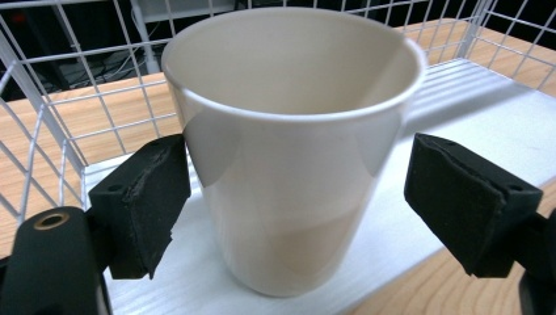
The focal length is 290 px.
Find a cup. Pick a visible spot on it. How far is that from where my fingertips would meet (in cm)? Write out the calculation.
Where the fingertips would meet: at (303, 162), depth ≈ 11.2 cm
Cup: at (289, 158), depth ≈ 6.4 cm
Forward = object depth - fingertip depth = 6.4 - 11.2 = -4.8 cm
Right of the fingertips ≈ -0.7 cm
Down from the fingertips ≈ -0.2 cm
Straight-line distance = √(forward² + right² + down²) = √((-4.8)² + (-0.7)² + (-0.2)²) = 4.9 cm
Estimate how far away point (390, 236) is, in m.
0.152
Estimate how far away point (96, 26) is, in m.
1.654
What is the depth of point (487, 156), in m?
0.202
